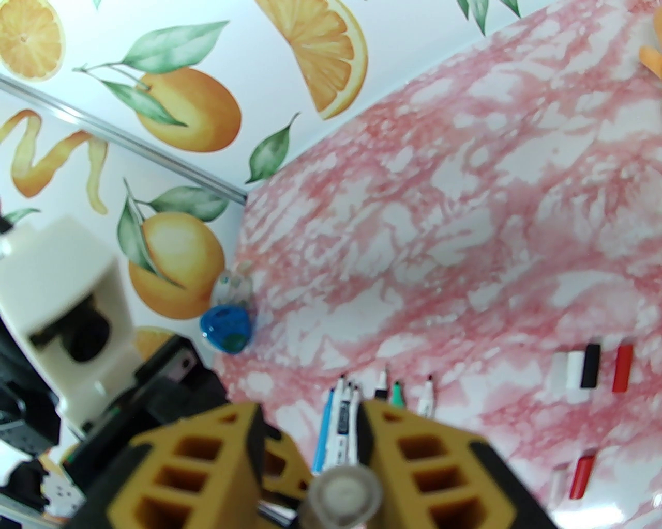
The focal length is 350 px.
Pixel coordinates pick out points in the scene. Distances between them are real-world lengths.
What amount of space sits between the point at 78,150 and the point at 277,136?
20.46 inches

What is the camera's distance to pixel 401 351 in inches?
14.38

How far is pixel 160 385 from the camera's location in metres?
0.129

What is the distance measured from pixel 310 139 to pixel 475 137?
1.415 feet

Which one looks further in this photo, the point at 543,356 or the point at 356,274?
the point at 356,274

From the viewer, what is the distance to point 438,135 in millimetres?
438

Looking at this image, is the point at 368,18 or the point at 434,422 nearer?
the point at 434,422

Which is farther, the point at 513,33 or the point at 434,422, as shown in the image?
the point at 513,33

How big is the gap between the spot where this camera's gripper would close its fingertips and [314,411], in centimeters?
38.2

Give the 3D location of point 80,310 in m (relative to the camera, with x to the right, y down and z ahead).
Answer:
(-0.063, 0.017, 0.077)

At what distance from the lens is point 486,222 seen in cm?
33.7

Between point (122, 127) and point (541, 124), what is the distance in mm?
890

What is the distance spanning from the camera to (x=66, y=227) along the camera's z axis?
0.084 metres

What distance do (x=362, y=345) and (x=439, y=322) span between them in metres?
0.110

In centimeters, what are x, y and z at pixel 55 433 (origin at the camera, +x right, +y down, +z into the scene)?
(-17.3, 12.5, 15.3)

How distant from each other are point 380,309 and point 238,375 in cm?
34.7

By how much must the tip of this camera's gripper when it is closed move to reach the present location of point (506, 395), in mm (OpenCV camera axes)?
(173, 83, 160)

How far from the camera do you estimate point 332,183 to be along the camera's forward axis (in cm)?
60.7

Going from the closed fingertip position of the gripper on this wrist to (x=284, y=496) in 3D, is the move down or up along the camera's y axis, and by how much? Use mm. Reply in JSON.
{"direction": "down", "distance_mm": 40}

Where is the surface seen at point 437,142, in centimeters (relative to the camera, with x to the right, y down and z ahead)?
(17.4, -14.6, 43.5)

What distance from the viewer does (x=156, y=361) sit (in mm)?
144

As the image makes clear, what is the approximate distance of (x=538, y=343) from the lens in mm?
245

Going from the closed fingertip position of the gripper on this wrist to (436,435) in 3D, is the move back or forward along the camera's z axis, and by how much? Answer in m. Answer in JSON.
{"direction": "back", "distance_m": 0.024}

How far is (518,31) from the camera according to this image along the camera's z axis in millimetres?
358

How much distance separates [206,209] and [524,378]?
852 mm

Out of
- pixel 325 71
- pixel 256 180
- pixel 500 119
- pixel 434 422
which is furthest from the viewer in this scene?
pixel 256 180

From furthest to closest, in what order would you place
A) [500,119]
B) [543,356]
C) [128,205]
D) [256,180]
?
1. [256,180]
2. [128,205]
3. [500,119]
4. [543,356]
